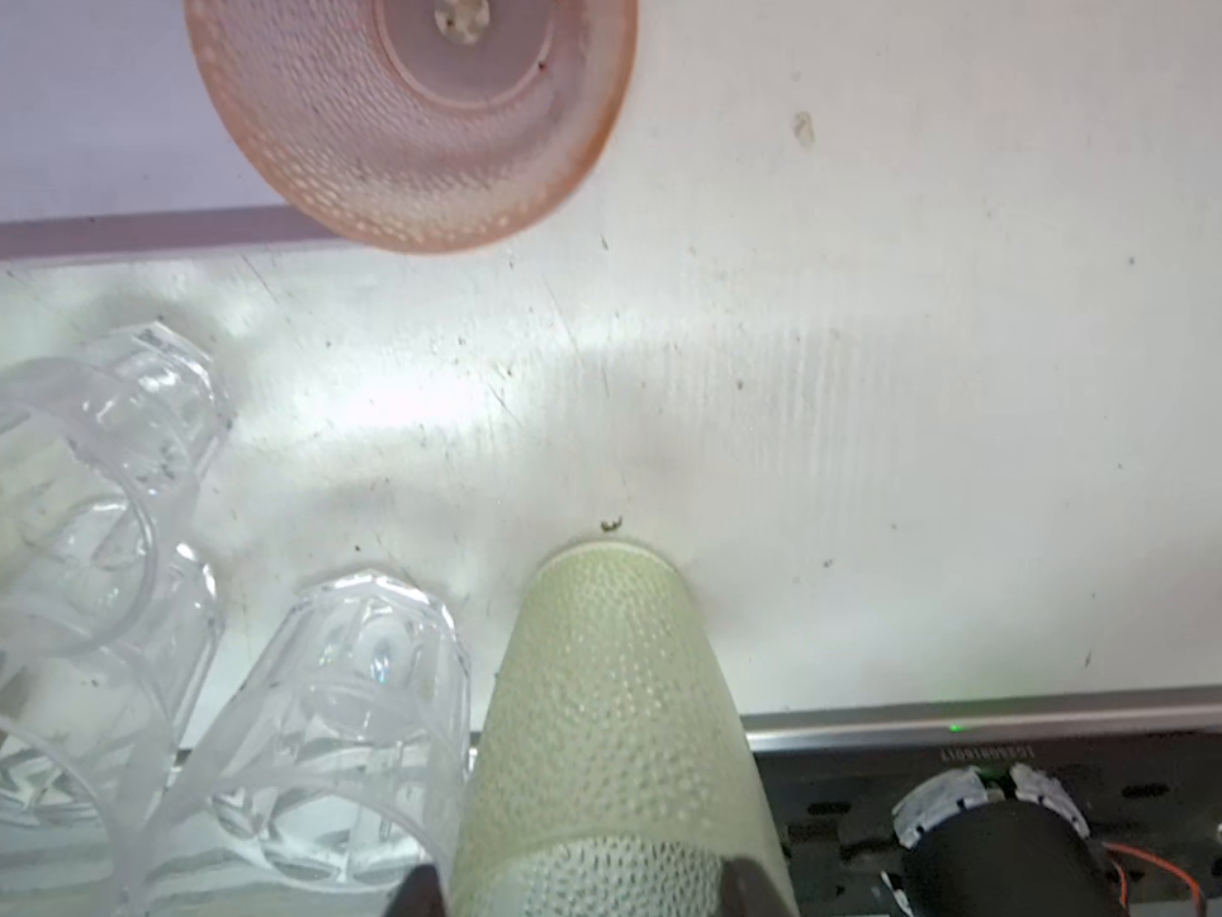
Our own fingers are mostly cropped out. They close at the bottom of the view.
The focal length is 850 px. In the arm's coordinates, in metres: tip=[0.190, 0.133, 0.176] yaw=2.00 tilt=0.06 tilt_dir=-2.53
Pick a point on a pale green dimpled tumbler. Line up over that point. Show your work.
Pale green dimpled tumbler: pixel (591, 719)
Going straight down, the gripper lands at: (593, 368)
Offset right in the picture ≈ 0.001 m
Offset up in the picture ≈ -0.051 m
Picture right, in the arm's axes = (cos(yaw), sin(yaw)) = (cos(2.00), sin(2.00)) = (-0.416, 0.909)
Picture up, in the arm's axes = (-sin(yaw), cos(yaw)) = (-0.909, -0.416)
Move = offset right · picture right + offset up · picture up = 0.001 · (-0.416, 0.909) + (-0.051) · (-0.909, -0.416) = (0.046, 0.022) m
Target = tip + move = (0.190, 0.133) + (0.046, 0.022) = (0.236, 0.155) m
Length of the move = √(0.046² + 0.022²) = 0.051 m
Already lined up (within 0.02 m)? 0.051 ≥ 0.02, so no
